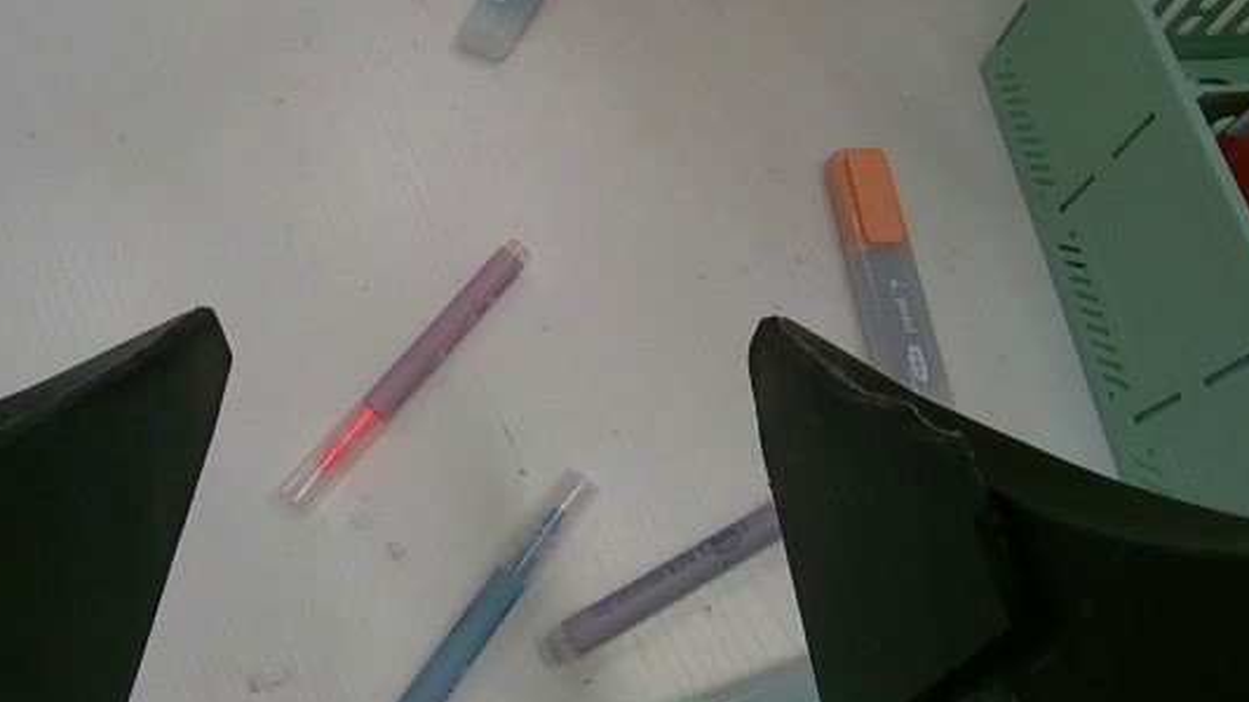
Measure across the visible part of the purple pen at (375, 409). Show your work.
Physical span ~ 12.1 cm
Edge pixels: (291, 502), (524, 248)
Span in the image = sqrt((524 - 291)**2 + (502 - 248)**2) = 345 px
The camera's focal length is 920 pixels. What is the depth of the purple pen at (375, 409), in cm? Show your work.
Depth = focal length * physical span / span in the image = 920 * 12.1 / 345 = 32.3 cm
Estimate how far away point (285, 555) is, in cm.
29.5
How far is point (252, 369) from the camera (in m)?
0.326
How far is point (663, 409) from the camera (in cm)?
31.8
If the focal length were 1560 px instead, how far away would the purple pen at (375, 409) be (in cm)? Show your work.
Depth = focal length * physical span / span in the image = 1560 * 12.1 / 345 = 54.7 cm
